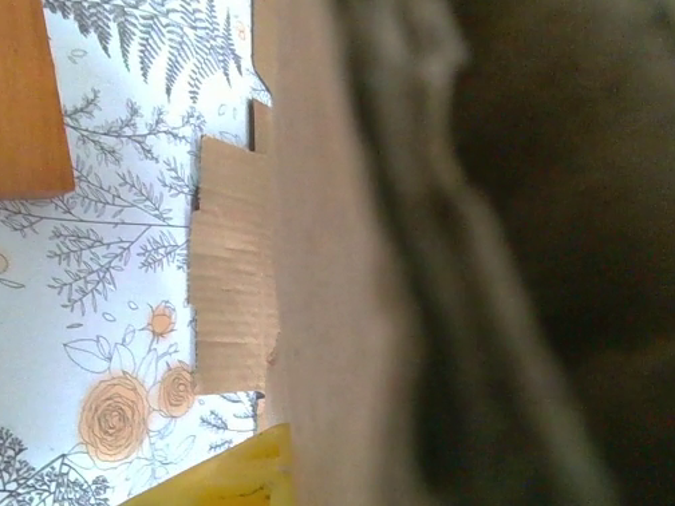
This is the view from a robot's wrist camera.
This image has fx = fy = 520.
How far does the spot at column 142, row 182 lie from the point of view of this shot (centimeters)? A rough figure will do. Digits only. 27
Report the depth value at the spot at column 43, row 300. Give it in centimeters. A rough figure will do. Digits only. 21
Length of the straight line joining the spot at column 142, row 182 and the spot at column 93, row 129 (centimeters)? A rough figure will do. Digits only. 4
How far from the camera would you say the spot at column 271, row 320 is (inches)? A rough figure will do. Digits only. 14
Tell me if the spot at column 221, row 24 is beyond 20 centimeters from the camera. Yep
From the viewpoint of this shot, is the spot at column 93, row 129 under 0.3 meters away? Yep
